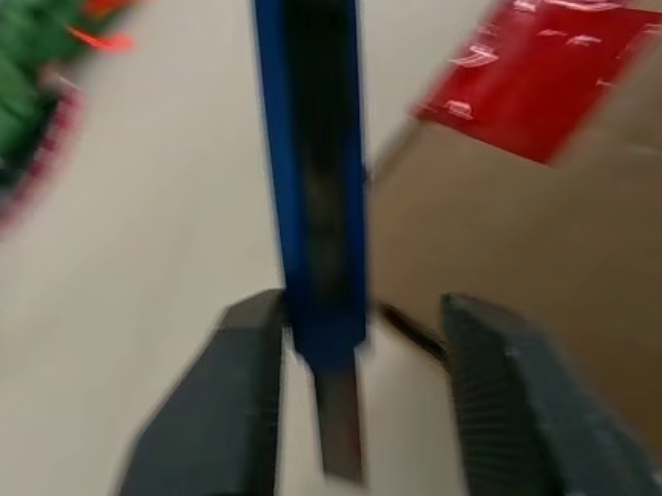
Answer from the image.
**Question:** depth from camera for the spot at pixel (x=323, y=407)
Answer in centimeters. Roughly is fine.
**Answer:** Approx. 12 cm

**Question:** closer one? the spot at pixel (x=466, y=215) / the spot at pixel (x=168, y=410)
**Answer:** The spot at pixel (x=168, y=410)

**Question:** What's the z-distance of the spot at pixel (x=533, y=131) from the camera (centimeters)? Roughly is fine.
**Answer:** Approx. 13 cm

**Question:** Which one's nearer, the spot at pixel (x=223, y=353) or the spot at pixel (x=639, y=14)?
**Answer:** The spot at pixel (x=223, y=353)

